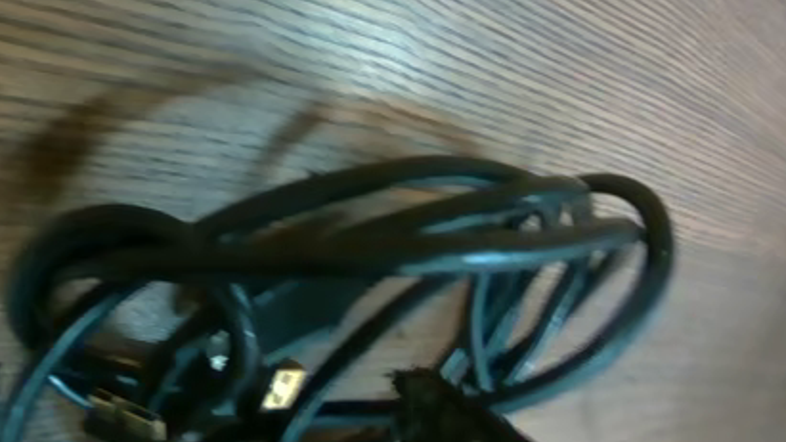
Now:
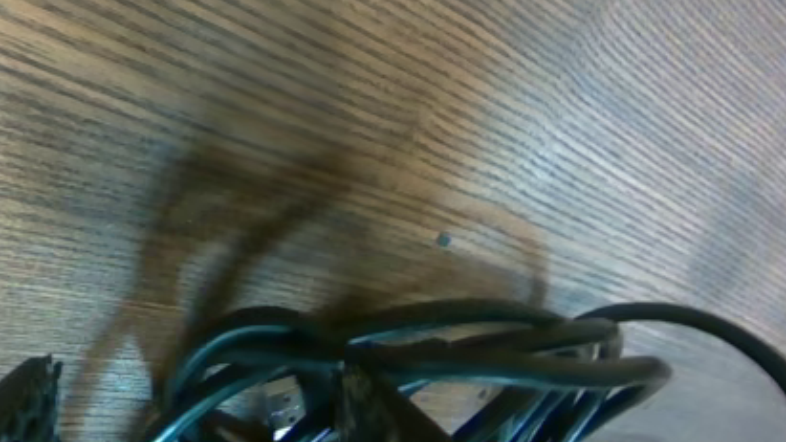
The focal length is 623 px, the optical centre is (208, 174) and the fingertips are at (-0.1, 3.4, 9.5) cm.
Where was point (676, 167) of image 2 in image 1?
[575, 61]
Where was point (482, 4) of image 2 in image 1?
out of view
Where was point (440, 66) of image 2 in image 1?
out of view
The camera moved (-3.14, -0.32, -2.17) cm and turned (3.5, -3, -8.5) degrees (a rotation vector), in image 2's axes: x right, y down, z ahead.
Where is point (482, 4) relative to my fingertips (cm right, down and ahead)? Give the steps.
Match in image 1: out of view, so can't triangulate
Estimated depth: about 13.9 cm
Right of the camera = (x - centre x) * depth / focal length = (482 - 208) * 13.9 / 623 = 6.1 cm
Down from the camera = (y - centre y) * depth / focal length = (4 - 174) * 13.9 / 623 = -3.8 cm
From the fingertips = (right, down, depth) - fingertips = (6.1, -3.8, 13.9) - (-0.1, 3.4, 9.5) = (6.2, -7.2, 4.4) cm
Between the fingers? no
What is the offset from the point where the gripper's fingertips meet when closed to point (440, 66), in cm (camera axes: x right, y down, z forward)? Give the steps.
Match in image 1: out of view, so can't triangulate
Estimated depth: about 14.1 cm
Right of the camera = (x - centre x) * depth / focal length = (440 - 208) * 14.1 / 623 = 5.3 cm
Down from the camera = (y - centre y) * depth / focal length = (66 - 174) * 14.1 / 623 = -2.4 cm
From the fingertips = (right, down, depth) - fingertips = (5.3, -2.4, 14.1) - (-0.1, 3.4, 9.5) = (5.4, -5.8, 4.6) cm
Between the fingers? no
